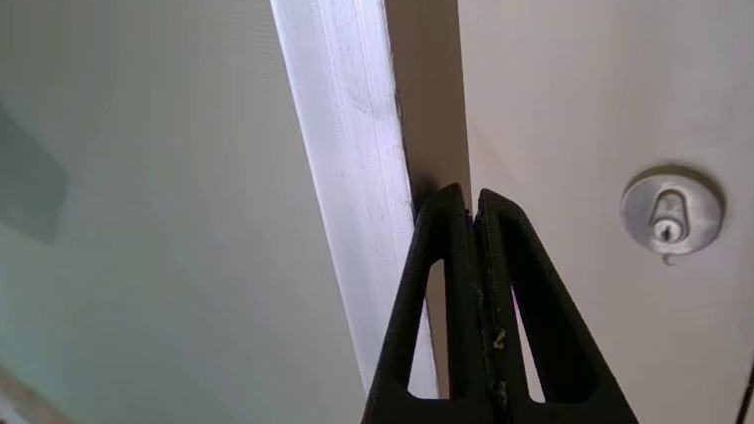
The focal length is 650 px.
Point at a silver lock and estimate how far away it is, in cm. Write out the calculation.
Position in the image: (672, 201)
Opposite edges: (621, 211), (722, 211)
Size in pixels = 722 − 621 = 101 px
True size ≈ 4.8 cm
Distance from the camera = focal length × true size ÷ size in pixels = 650 × 4.8 ÷ 101 = 30.9 cm
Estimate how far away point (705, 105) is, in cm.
28.8
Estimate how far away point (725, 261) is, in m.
0.326
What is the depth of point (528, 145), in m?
0.337
